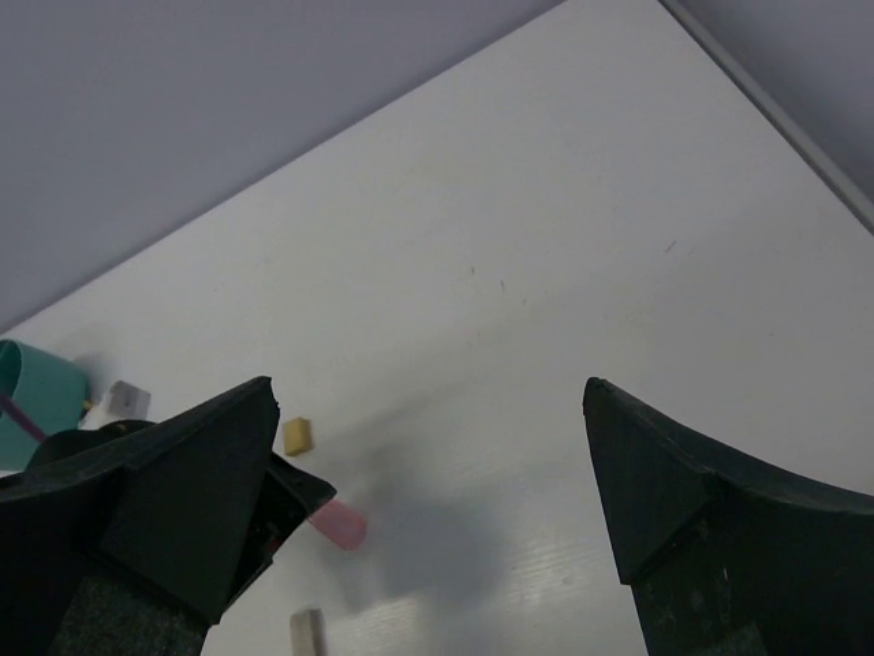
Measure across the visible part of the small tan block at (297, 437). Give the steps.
Actual span ≈ 3.4 cm
Opposite edges: (295, 419), (299, 454)
Span in the image = √((299 − 295)² + (454 − 419)²) = 35 px
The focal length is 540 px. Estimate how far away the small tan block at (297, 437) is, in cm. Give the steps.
Distance = focal length × actual span ÷ span in the image = 540 × 3.4 ÷ 35 = 52.5 cm
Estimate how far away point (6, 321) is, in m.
0.838
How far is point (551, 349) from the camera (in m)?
0.452
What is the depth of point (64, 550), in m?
0.069
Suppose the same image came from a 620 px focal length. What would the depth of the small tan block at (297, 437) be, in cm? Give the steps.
Distance = focal length × actual span ÷ span in the image = 620 × 3.4 ÷ 35 = 60.2 cm
